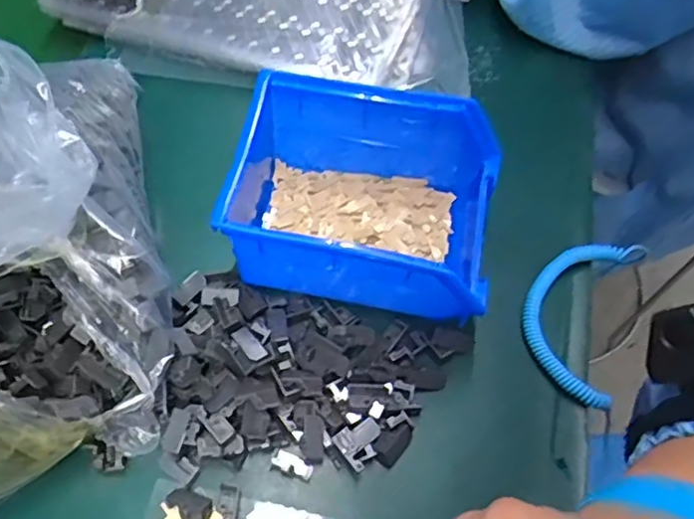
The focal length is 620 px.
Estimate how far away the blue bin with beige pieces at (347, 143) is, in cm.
33.5
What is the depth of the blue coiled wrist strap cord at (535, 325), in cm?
34.1
